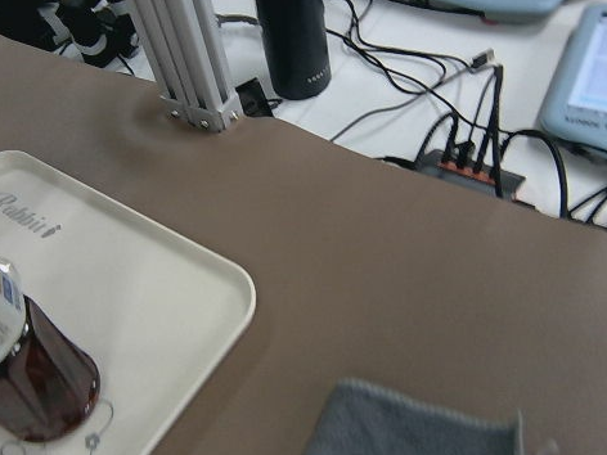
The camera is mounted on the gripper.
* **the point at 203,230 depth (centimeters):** 46.8
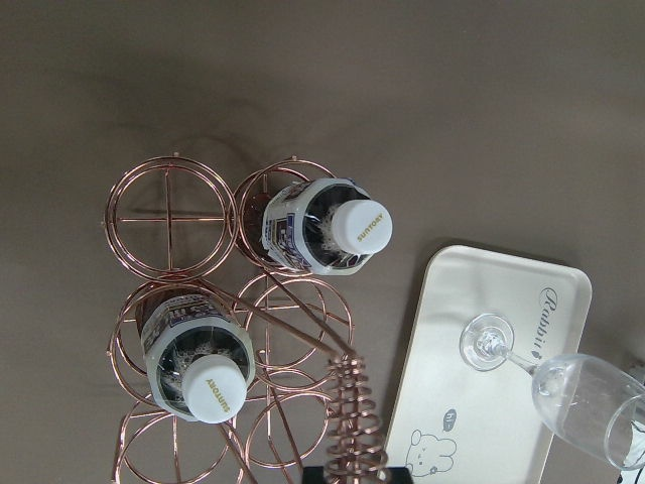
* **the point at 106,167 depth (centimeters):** 41.2
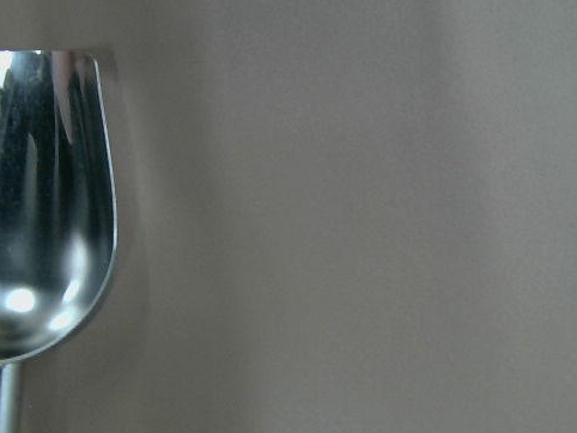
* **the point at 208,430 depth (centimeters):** 26.8
